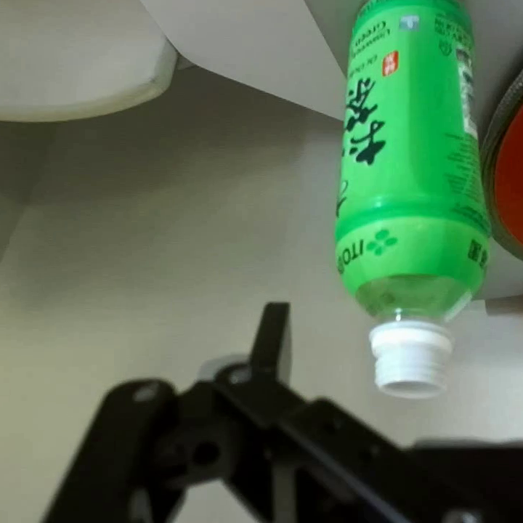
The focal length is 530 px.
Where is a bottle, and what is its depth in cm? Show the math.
Location: (410, 144)
Endpoints: (338, 199), (484, 199)
Size in the image = 484 - 338 = 146 px
True size ≈ 6.1 cm
Depth = focal length * true size / size in the image = 530 * 6.1 / 146 = 22.1 cm
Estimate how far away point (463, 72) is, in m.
0.250
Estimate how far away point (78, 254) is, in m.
0.963
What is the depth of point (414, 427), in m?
0.647
